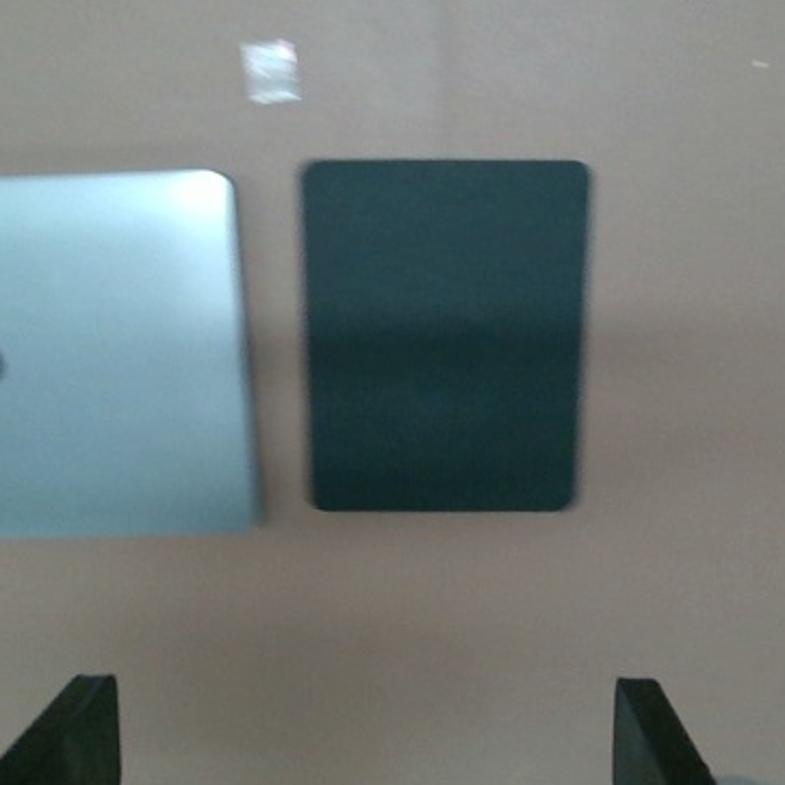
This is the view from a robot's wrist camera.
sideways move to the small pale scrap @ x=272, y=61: left 70 mm
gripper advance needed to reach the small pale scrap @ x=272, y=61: 307 mm
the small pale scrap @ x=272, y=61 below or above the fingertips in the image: above
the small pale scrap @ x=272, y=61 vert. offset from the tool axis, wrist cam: up 208 mm
